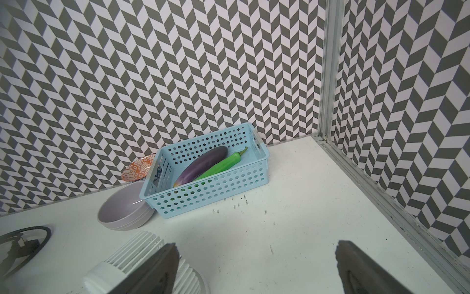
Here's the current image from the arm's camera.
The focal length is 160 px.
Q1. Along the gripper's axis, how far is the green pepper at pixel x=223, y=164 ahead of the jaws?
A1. 346 mm or so.

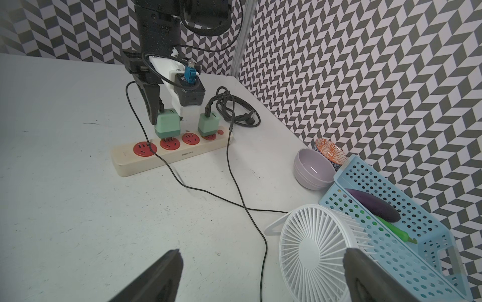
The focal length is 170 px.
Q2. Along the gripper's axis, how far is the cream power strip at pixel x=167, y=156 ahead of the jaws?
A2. 240 mm or so.

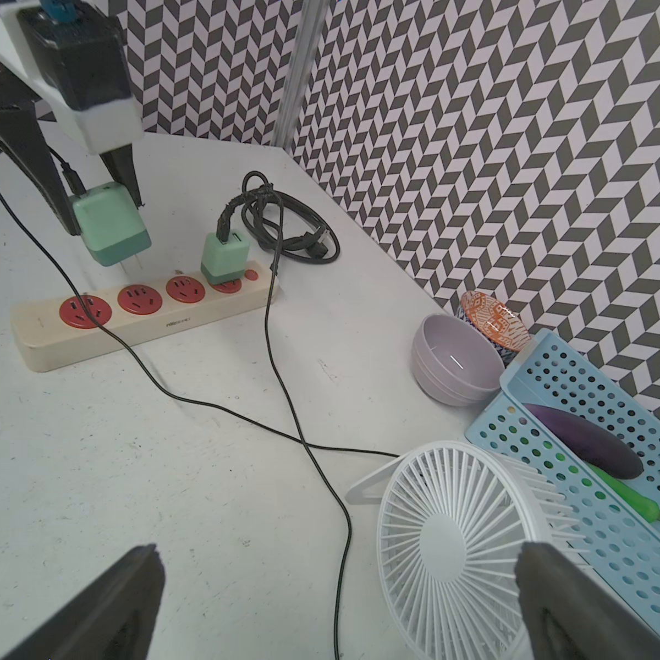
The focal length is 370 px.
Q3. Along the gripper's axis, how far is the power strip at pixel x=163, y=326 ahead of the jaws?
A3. 265 mm or so.

